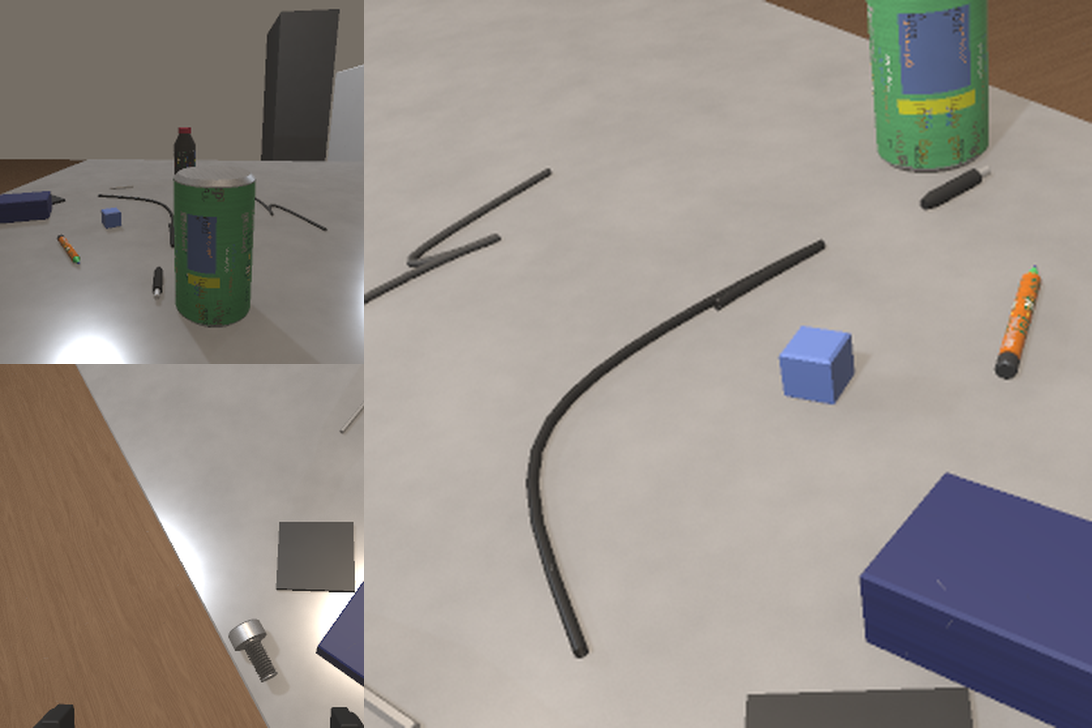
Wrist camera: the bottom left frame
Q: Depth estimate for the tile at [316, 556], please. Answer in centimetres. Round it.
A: 34 cm.
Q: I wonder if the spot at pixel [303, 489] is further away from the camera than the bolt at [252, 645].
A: Yes.
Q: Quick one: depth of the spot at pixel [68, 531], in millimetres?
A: 1308 mm.
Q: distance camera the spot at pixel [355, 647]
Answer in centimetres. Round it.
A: 27 cm.
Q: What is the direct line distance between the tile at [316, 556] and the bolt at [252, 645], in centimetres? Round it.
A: 10 cm.
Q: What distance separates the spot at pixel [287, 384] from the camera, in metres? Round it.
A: 0.44 m.
